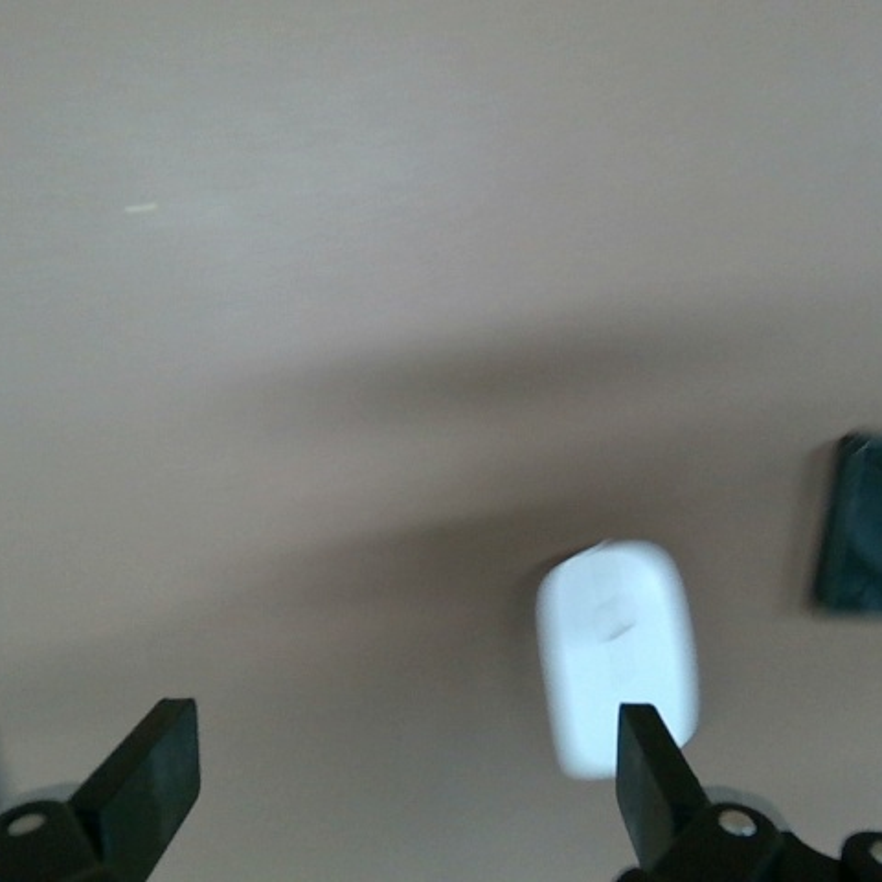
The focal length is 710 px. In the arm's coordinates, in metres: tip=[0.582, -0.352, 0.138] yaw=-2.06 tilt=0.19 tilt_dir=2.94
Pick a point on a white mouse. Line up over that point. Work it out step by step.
White mouse: pixel (614, 614)
Where the gripper would land: (410, 502)
Gap right in the picture: about 0.087 m
Gap up in the picture: about -0.050 m
Picture right, in the arm's axes = (cos(yaw), sin(yaw)) = (cos(-2.06), sin(-2.06)) = (-0.470, -0.883)
Picture up, in the arm's axes = (-sin(yaw), cos(yaw)) = (0.883, -0.470)
Move = gap right * picture right + gap up * picture up = 0.087 * (-0.470, -0.883) + (-0.050) * (0.883, -0.470) = (-0.085, -0.053) m
Target = tip + move = (0.582, -0.352) + (-0.085, -0.053) = (0.497, -0.405) m
Length of the move = sqrt((-0.085)^2 + (-0.053)^2) = 0.100 m
Lined up before moving (within 0.02 m)? 0.100 >= 0.02, so no
